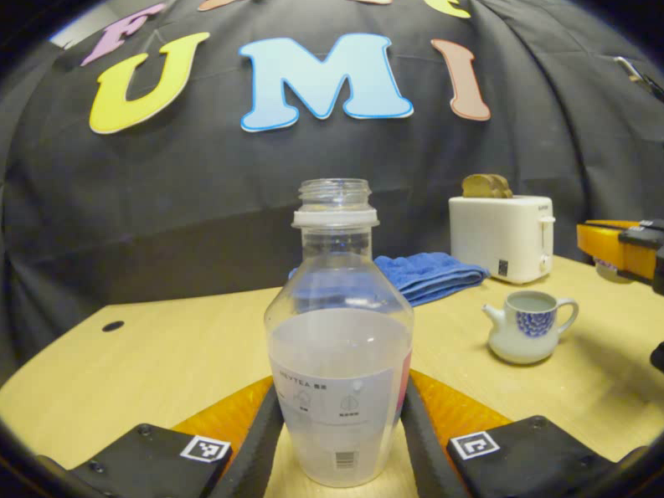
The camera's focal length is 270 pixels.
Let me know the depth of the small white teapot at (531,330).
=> about 19.8cm
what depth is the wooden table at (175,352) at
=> about 32.0cm
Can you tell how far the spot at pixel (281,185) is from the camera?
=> about 52.0cm
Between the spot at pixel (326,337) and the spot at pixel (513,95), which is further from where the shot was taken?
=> the spot at pixel (513,95)
